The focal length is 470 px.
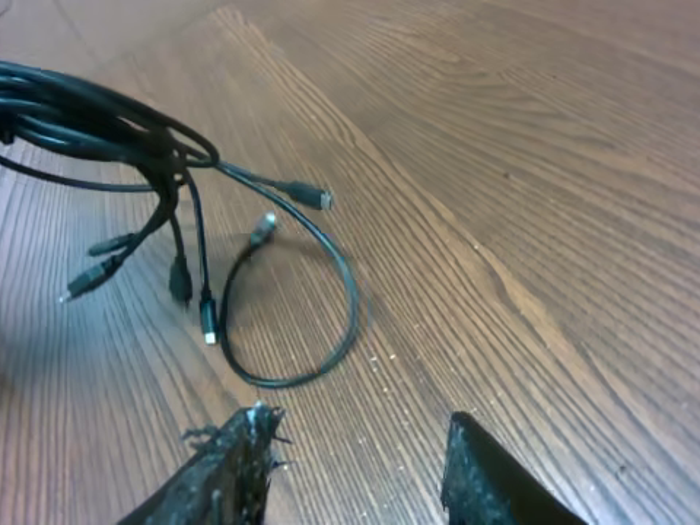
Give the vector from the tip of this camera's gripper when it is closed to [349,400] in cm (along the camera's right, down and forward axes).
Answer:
(-0.3, 4.0, 16.2)

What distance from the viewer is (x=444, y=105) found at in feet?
1.319

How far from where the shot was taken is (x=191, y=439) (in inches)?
10.72

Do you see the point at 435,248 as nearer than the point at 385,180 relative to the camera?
Yes

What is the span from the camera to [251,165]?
0.433 meters

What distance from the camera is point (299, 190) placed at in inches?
14.77

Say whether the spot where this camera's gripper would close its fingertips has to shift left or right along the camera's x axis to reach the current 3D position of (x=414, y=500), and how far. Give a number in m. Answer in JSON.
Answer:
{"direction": "right", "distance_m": 0.027}

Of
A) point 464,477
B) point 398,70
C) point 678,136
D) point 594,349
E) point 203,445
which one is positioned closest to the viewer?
point 464,477

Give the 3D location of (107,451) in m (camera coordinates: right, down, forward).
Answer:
(-0.145, 0.113, 0.285)

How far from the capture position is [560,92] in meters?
0.366

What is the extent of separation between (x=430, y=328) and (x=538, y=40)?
31.1cm

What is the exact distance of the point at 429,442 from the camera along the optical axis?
0.754 ft

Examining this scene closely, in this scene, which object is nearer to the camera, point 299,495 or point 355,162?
point 299,495

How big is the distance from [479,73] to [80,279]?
0.382 metres

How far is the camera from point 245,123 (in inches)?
19.23

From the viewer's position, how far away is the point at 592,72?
369 millimetres

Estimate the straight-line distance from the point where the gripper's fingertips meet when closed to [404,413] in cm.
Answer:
15.6

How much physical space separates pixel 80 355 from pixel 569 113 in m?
0.401

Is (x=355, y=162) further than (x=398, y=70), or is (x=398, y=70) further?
(x=398, y=70)

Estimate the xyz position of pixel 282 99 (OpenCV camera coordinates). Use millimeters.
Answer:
(-70, -170, 495)

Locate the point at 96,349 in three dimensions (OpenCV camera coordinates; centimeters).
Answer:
(-18.1, 6.2, 34.4)

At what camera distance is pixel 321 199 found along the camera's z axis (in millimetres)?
365

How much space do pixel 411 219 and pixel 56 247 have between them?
340mm

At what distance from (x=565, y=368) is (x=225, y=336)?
0.674 ft

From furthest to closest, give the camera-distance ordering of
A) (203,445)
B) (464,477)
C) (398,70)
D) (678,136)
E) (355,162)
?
(398,70) > (355,162) > (678,136) > (203,445) > (464,477)

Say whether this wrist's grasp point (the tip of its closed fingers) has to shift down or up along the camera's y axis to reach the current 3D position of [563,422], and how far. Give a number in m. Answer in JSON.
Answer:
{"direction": "down", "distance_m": 0.040}

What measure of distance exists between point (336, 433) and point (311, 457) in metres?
0.017
